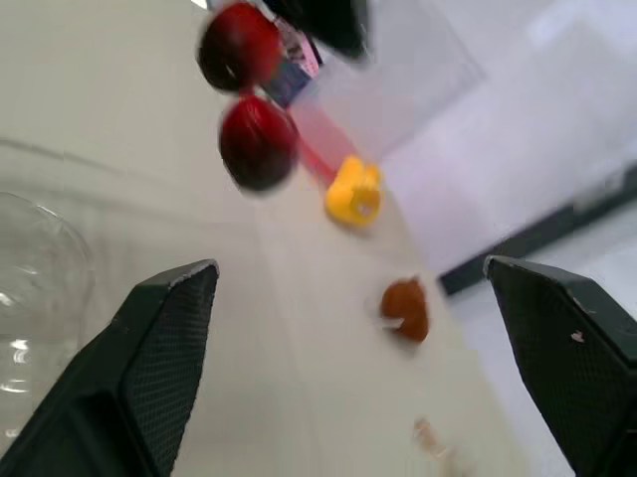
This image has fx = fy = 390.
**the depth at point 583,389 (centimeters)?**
It's about 6.6 centimeters away.

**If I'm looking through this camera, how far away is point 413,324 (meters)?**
It's roughly 0.479 meters from the lens.

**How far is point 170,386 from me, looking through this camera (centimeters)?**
I'd estimate 7.0 centimeters.

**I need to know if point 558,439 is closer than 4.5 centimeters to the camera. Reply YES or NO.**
NO.

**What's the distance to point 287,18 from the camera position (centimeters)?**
12.2 centimeters.

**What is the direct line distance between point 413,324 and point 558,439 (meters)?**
I get 0.417 meters.

